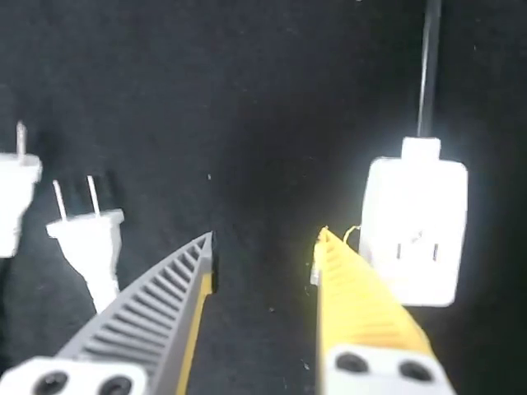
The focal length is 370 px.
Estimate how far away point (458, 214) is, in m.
0.122
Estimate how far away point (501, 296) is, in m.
0.143
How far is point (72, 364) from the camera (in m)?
0.071
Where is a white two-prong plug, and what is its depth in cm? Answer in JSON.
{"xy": [86, 237], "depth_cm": 13.5}
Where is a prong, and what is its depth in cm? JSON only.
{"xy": [21, 141], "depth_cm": 13.5}
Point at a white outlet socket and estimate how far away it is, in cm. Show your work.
Location: (415, 230)
Endpoints: (406, 305), (421, 138)
Apparent span = sqrt((421 - 406)^2 + (305 - 138)^2) = 168 px
Real span ≈ 5.6 cm
Distance from the camera = focal length * real span / apparent span = 370 * 5.6 / 168 = 12.3 cm
